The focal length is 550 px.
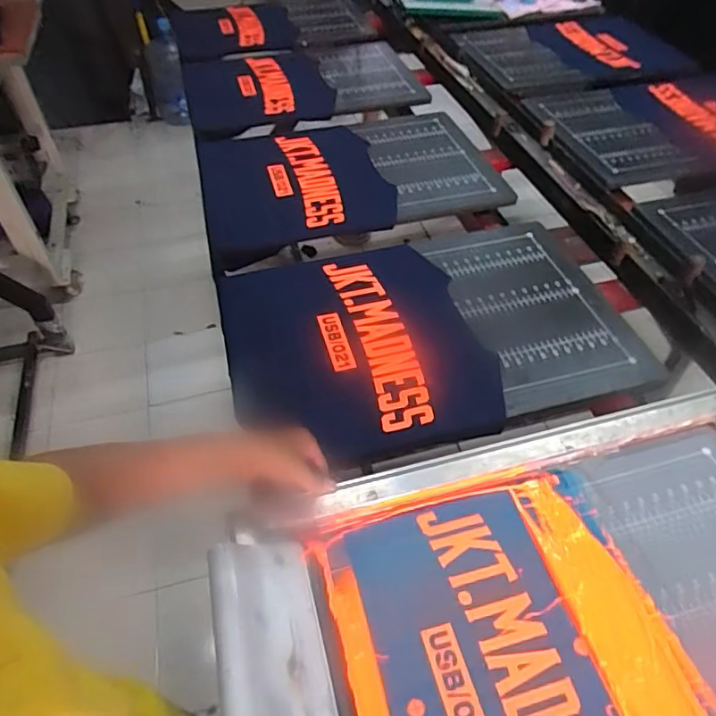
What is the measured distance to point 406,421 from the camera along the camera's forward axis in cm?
71.9

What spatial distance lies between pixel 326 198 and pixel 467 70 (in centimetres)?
58.9

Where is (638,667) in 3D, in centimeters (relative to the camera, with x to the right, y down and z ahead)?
(27.1, 29.9, 52.9)

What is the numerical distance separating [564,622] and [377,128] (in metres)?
1.030

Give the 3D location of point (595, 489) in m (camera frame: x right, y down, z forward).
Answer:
(0.283, 0.156, 0.651)

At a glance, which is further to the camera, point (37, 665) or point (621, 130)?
point (621, 130)

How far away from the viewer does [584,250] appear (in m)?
1.092

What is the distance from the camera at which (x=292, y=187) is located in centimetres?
106.0

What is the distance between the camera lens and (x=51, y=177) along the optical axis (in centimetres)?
203.9

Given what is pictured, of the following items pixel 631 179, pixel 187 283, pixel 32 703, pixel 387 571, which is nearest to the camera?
pixel 32 703

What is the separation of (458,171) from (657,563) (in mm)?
787

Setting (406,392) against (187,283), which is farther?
(187,283)

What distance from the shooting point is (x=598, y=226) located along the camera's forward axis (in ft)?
3.192

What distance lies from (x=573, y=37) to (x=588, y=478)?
4.490ft

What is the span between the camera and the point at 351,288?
2.915ft

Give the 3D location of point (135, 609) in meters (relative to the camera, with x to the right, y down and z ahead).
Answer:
(-0.533, 0.601, 1.312)

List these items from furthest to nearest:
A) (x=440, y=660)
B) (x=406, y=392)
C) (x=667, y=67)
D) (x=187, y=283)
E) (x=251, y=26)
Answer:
(x=187, y=283), (x=251, y=26), (x=667, y=67), (x=406, y=392), (x=440, y=660)

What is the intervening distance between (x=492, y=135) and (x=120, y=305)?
1350mm

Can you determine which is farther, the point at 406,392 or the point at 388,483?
the point at 406,392

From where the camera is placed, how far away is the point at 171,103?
246.4 centimetres

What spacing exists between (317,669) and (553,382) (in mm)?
478

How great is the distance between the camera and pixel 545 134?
112.7 centimetres

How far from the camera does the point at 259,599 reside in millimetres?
524
